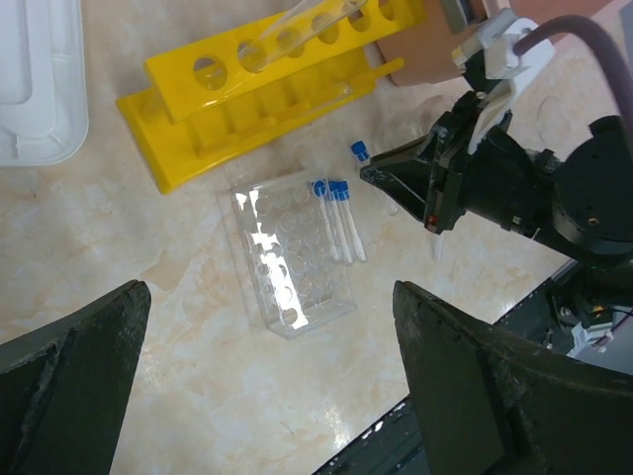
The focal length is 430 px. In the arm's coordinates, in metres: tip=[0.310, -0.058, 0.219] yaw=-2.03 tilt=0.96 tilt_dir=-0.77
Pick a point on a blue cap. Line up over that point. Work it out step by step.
Blue cap: at (359, 148)
Where the gripper would land: (163, 266)
Gap right in the picture ≈ 0.190 m
Gap up in the picture ≈ 0.113 m
Picture right, in the arm's axes = (cos(yaw), sin(yaw)) = (cos(-2.03), sin(-2.03)) = (-0.443, -0.896)
Picture up, in the arm's axes = (-sin(yaw), cos(yaw)) = (0.896, -0.443)
Move = gap right · picture right + gap up · picture up = 0.190 · (-0.443, -0.896) + 0.113 · (0.896, -0.443) = (0.017, -0.220) m
New position = tip + move = (0.310, -0.058) + (0.017, -0.220) = (0.327, -0.278) m
Length of the move = √(0.017² + (-0.220)²) = 0.221 m
Already lined up (within 0.02 m)? 0.221 ≥ 0.02, so no
